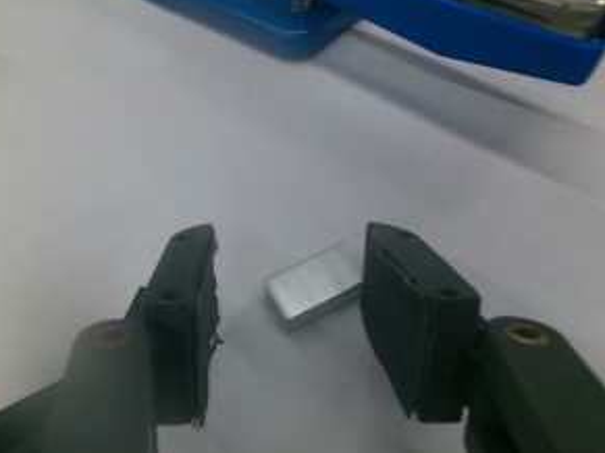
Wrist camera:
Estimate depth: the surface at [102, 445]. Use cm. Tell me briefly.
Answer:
I'd say 4.6 cm.
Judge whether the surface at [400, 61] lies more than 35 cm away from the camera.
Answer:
no
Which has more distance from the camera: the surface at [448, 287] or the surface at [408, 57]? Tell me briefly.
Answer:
Probably the surface at [408, 57].
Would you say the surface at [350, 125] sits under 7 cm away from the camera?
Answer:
no
